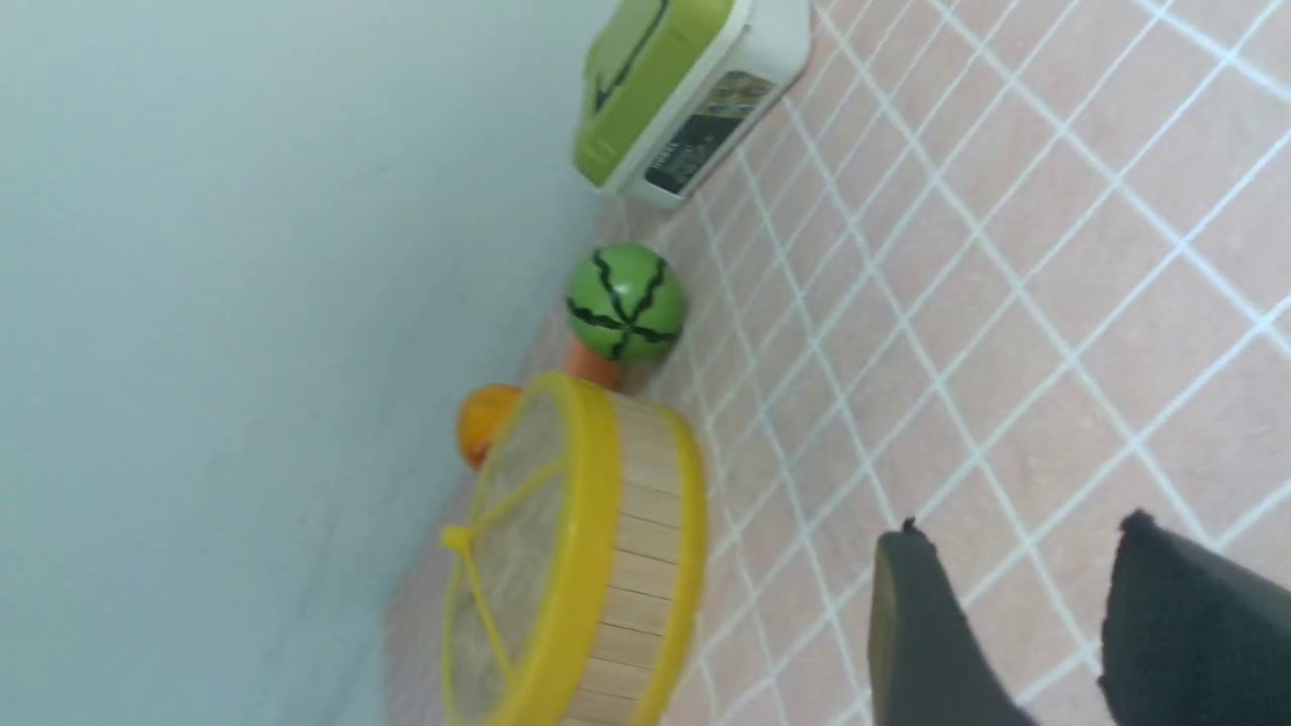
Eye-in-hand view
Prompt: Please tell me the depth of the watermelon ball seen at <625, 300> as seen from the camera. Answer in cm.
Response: Roughly 57.0 centimetres

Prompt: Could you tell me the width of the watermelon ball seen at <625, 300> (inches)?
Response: Roughly 2.9 inches

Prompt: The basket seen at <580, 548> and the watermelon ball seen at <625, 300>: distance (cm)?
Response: Roughly 17.1 centimetres

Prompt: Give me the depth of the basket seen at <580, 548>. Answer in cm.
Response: Roughly 46.6 centimetres

